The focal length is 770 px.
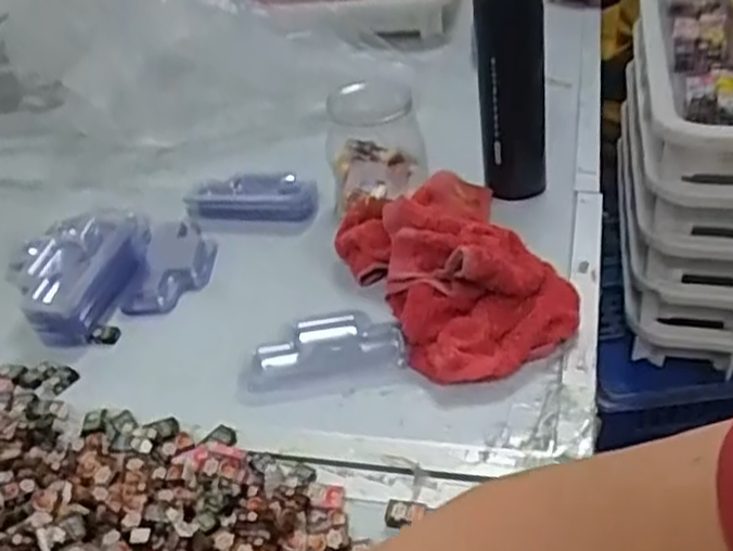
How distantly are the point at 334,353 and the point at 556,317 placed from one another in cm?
17.8

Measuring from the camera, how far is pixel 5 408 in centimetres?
60.9

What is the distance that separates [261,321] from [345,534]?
240 mm

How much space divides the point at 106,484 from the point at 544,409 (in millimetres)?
310

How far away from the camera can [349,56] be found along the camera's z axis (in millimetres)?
955

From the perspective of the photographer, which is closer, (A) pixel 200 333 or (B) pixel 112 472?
(B) pixel 112 472

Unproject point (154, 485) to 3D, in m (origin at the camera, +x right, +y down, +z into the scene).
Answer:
(-0.141, 0.140, 0.510)

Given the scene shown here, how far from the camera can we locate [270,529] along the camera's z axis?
488 millimetres

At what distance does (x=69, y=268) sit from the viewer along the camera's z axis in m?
0.700

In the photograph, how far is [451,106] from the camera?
0.993 meters

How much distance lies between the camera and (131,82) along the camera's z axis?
87.1cm

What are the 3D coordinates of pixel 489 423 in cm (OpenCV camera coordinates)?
(8.9, 10.7, 55.6)

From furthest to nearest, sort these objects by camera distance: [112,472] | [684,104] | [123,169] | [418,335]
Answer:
[123,169] → [684,104] → [418,335] → [112,472]

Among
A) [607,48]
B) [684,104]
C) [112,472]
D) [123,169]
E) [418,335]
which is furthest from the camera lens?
[607,48]

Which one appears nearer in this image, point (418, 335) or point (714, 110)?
point (418, 335)

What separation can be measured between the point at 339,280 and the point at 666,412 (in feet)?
1.364

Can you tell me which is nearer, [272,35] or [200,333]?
[200,333]

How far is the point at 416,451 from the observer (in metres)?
0.536

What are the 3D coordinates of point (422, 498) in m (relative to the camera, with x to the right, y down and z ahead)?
(0.037, 0.150, 0.514)

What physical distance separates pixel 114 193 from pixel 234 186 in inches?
6.21

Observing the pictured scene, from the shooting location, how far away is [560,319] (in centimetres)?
59.4

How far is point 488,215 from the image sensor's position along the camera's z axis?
30.65 inches

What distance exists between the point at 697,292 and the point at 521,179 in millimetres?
217
